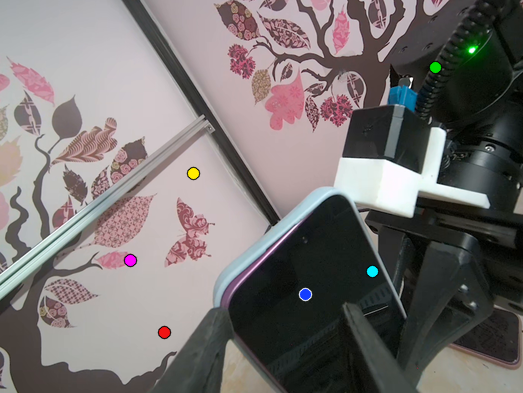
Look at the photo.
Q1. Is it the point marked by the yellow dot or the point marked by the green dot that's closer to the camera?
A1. the point marked by the green dot

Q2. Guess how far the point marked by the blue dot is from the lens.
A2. about 11.1 centimetres

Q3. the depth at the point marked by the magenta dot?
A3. about 63.8 centimetres

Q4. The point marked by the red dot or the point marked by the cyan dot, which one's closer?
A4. the point marked by the cyan dot

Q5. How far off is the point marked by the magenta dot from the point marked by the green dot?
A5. about 68.4 centimetres

